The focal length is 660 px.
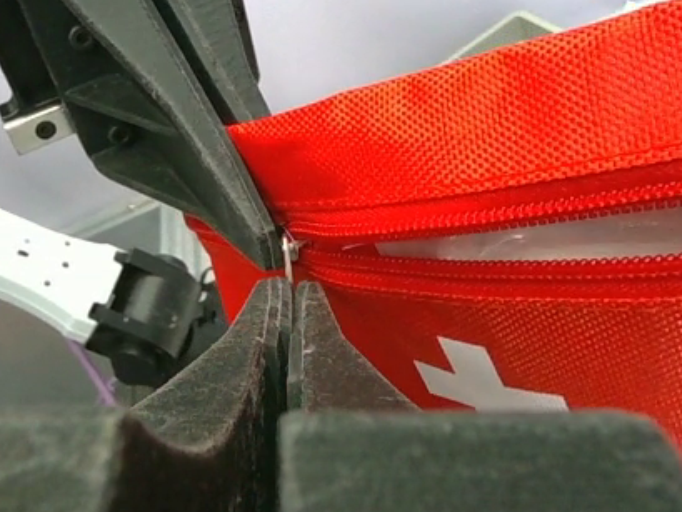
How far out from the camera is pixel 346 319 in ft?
0.49

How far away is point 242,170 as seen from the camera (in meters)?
0.14

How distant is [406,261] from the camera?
0.13m

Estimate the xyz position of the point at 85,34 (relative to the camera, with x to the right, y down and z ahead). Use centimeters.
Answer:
(-6.7, -5.8, 16.6)

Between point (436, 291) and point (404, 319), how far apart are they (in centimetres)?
1.3

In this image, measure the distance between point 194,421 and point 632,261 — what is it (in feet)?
0.26

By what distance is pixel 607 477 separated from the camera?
0.03 m

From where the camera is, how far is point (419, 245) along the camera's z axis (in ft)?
0.43

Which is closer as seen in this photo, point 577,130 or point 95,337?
point 577,130

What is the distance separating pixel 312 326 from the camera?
0.363 feet

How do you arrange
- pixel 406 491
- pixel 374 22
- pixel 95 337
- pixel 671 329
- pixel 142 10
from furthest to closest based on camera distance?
pixel 374 22, pixel 95 337, pixel 142 10, pixel 671 329, pixel 406 491

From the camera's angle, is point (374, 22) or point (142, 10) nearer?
point (142, 10)

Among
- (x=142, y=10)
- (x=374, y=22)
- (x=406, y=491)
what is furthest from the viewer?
(x=374, y=22)

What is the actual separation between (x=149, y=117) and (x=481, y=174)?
0.09 metres

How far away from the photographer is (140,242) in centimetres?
74.5

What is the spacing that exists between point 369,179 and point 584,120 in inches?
1.52

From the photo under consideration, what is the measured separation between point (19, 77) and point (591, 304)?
0.530 feet

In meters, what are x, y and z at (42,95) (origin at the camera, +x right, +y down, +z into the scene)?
(-0.088, -0.047, 0.186)

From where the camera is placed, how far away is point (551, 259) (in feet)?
0.39

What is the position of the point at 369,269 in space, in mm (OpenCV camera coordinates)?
(6, 3, 135)

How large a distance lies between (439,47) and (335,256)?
2.054 feet

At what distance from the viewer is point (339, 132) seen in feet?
0.39

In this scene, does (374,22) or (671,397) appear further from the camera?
(374,22)
